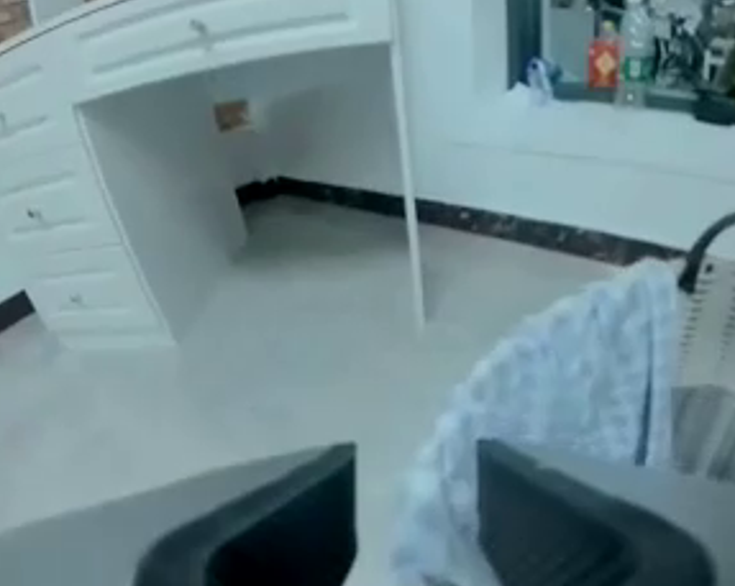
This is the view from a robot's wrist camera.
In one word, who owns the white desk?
Unknown
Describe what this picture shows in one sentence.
A gripper holds a light blue and white cloth next to a basket, with a white desk with drawers and a windowsill with bottles in the background.
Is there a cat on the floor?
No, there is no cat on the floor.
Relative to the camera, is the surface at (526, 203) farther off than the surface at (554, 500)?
Yes.
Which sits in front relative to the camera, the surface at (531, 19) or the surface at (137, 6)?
The surface at (137, 6).
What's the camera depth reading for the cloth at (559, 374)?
23.0 centimetres.
